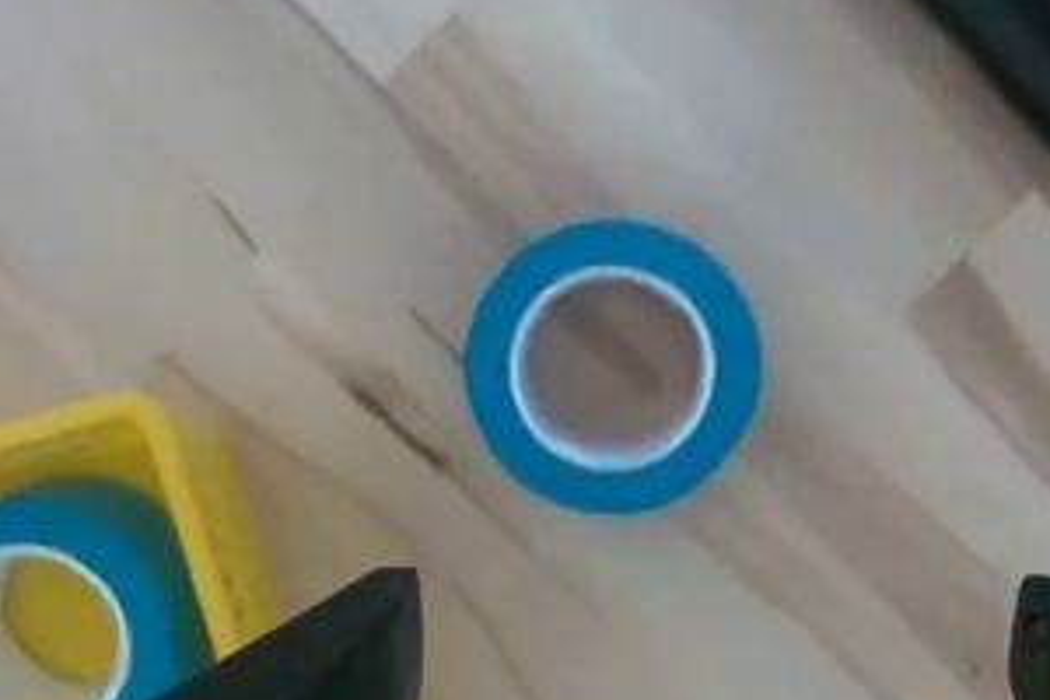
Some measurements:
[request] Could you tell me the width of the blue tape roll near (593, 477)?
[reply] around 6.0 cm
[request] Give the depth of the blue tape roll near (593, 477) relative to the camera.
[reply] around 23.5 cm
